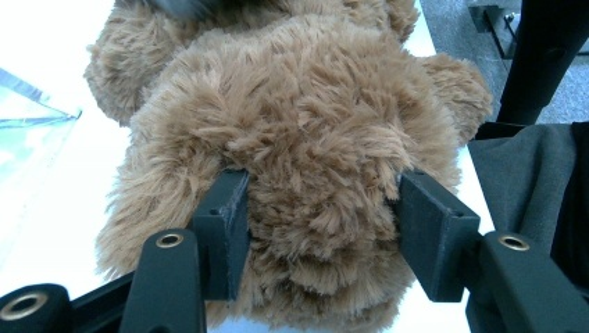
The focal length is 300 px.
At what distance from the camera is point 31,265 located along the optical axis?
0.631 feet

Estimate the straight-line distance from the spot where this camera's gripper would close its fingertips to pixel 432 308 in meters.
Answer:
0.10

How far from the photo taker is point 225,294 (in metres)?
0.07

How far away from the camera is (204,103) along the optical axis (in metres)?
0.10

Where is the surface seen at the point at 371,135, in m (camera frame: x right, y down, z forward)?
(0.024, -0.010, 0.094)

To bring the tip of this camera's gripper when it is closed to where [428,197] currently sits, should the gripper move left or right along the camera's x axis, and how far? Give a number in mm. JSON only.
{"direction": "right", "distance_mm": 25}

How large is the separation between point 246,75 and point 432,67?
12.0 cm

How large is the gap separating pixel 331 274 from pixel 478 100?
0.465 feet

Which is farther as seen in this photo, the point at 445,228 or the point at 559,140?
the point at 559,140

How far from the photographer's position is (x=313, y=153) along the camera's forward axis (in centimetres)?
9.0

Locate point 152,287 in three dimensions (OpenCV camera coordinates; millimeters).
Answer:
(-25, 21, 53)

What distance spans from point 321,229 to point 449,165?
53mm

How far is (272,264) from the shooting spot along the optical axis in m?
0.09

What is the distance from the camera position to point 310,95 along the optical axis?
0.313ft

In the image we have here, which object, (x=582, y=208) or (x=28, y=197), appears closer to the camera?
(x=28, y=197)

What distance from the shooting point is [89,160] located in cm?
23.0

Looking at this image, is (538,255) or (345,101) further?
(345,101)

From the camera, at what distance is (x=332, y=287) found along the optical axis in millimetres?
89

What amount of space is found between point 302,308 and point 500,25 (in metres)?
1.47

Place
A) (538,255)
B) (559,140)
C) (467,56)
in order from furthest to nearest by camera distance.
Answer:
1. (467,56)
2. (559,140)
3. (538,255)

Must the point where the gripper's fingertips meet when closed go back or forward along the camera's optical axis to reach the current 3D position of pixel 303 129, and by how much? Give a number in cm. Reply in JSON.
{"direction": "back", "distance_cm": 2.2}

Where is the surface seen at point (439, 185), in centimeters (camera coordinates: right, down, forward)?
(4.1, 0.5, 8.5)

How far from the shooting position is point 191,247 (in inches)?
2.53

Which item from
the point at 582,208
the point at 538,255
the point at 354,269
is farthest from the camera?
the point at 582,208

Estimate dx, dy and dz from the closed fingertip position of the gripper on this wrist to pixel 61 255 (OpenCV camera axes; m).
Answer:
(-0.160, 0.050, 0.080)

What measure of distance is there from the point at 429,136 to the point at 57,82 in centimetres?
33.0

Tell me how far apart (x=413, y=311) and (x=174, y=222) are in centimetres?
13.2
